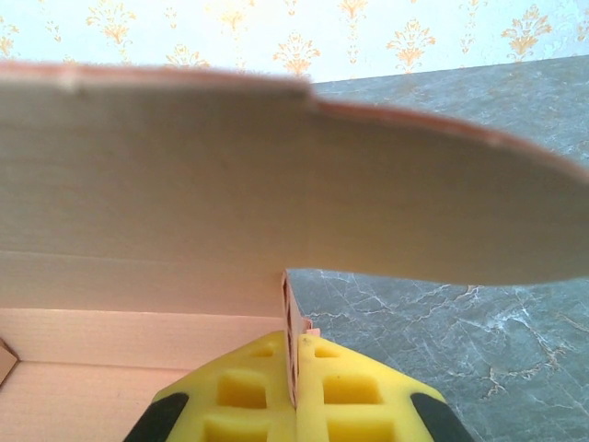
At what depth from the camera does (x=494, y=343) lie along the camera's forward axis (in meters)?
0.174

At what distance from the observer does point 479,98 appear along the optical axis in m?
0.388

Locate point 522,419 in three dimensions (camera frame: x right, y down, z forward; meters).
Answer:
(0.093, 0.083, 0.148)

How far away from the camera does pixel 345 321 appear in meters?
0.191

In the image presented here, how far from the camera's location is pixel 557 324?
178mm

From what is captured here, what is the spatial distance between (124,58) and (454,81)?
0.409 meters

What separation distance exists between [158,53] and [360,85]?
0.255m

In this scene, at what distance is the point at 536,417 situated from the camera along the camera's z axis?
148 millimetres

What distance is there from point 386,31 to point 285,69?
13.3 centimetres

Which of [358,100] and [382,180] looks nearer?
[382,180]

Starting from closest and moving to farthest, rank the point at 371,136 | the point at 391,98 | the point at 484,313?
the point at 371,136
the point at 484,313
the point at 391,98

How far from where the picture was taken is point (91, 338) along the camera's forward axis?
146mm

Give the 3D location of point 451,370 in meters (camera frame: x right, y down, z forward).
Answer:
(0.071, 0.071, 0.166)

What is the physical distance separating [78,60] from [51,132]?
1.679 feet

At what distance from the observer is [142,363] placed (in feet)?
0.529

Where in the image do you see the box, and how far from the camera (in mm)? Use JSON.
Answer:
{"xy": [231, 176], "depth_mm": 49}

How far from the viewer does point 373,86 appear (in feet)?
1.458

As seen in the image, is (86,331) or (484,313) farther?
(484,313)
